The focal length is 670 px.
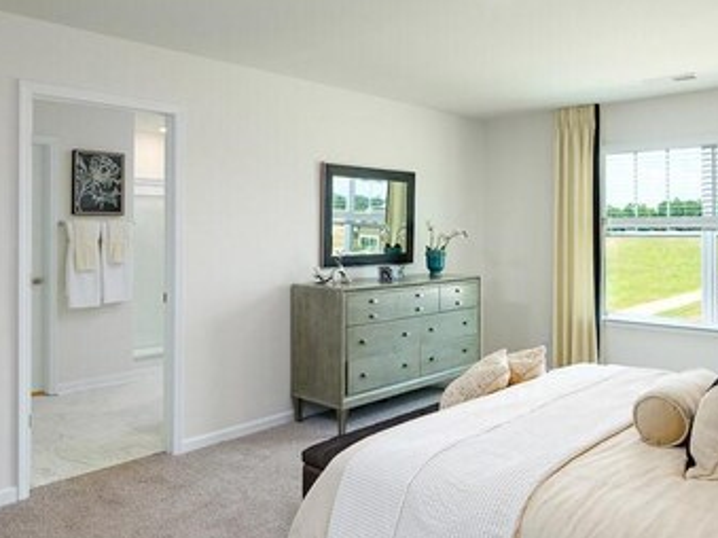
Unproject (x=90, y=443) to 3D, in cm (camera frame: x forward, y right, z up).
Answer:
(414, -168, -109)

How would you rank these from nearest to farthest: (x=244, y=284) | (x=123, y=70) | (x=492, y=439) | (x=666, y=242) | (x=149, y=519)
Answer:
(x=492, y=439) < (x=149, y=519) < (x=123, y=70) < (x=244, y=284) < (x=666, y=242)

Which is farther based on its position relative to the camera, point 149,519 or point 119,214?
point 119,214

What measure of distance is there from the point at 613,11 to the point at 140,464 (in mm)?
3381

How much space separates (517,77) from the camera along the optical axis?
14.8 feet

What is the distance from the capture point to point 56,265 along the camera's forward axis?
5.48 meters

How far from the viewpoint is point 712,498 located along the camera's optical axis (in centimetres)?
166

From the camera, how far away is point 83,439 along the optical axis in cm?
423

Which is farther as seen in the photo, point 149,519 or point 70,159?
point 70,159

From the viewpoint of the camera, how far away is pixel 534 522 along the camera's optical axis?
5.26ft

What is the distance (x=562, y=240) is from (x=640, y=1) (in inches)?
106

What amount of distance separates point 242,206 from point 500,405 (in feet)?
7.62

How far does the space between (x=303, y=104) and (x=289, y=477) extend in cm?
246

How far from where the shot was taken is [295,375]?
14.8 ft

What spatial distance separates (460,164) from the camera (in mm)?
5944

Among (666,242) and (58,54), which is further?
(666,242)

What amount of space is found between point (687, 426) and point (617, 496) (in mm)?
522

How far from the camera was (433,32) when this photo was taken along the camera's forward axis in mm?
3519

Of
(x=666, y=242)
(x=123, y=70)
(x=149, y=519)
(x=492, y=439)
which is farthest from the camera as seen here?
(x=666, y=242)

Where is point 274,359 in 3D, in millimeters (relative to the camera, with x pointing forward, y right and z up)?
(4441, -566, -603)

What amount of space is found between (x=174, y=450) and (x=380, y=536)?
2376mm

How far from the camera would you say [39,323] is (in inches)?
214

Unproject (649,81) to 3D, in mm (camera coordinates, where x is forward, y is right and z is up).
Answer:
(4603, 1970, 1269)
